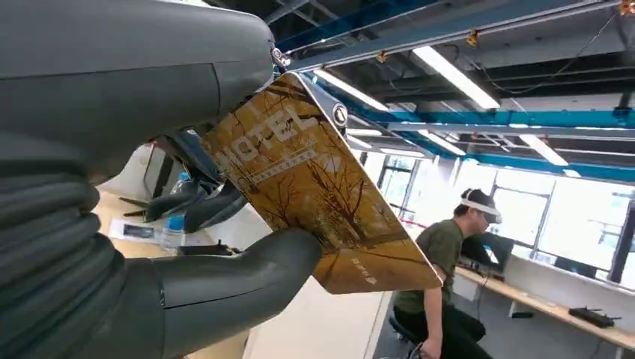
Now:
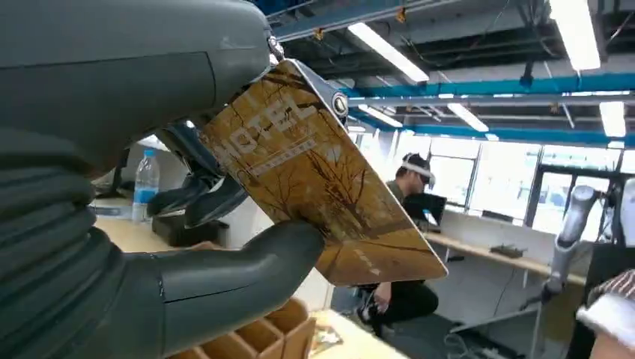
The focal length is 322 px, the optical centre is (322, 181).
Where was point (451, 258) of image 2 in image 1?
[517, 313]
